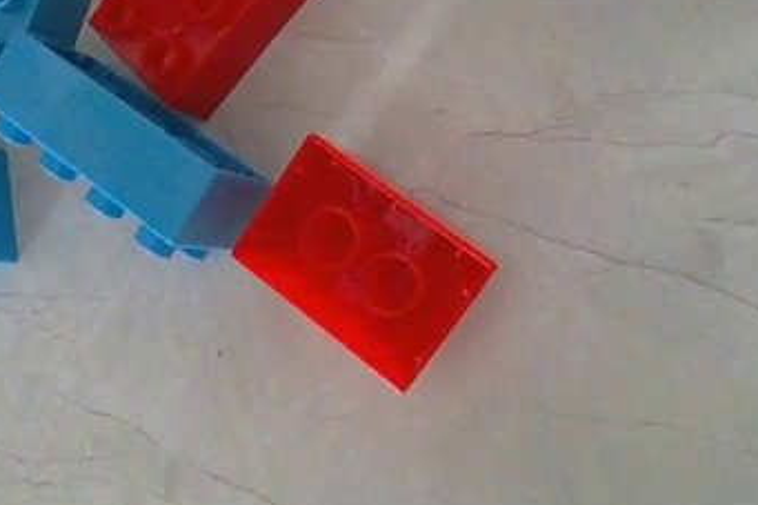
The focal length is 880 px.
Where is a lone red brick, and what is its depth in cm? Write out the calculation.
Location: (367, 261)
Opposite edges: (268, 196), (452, 329)
Apparent span = sqrt((452 - 268)^2 + (329 - 196)^2) = 227 px
Real span: about 4.7 cm
Distance from the camera = focal length * real span / apparent span = 880 * 4.7 / 227 = 18.2 cm
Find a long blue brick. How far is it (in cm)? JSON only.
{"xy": [118, 143], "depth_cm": 18.8}
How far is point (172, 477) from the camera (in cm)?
21.8
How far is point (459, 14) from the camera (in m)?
0.19
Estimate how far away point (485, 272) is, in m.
0.17
